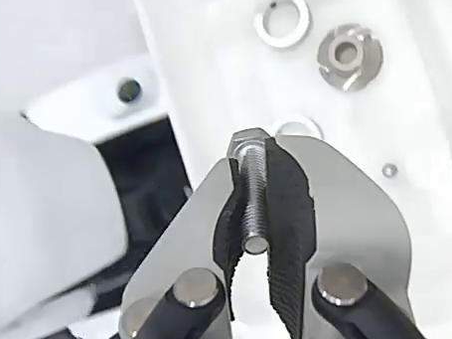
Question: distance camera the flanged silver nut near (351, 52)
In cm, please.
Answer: 39.8 cm

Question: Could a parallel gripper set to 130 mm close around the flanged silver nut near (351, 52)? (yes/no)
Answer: yes

